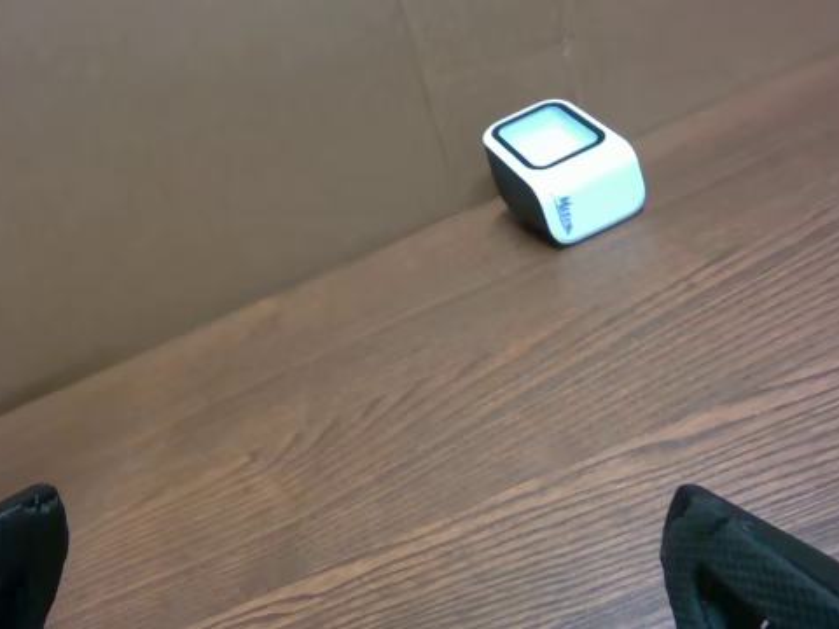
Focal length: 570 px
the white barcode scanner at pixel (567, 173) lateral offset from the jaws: 17.3 centimeters right.
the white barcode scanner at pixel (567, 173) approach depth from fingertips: 39.3 centimeters.
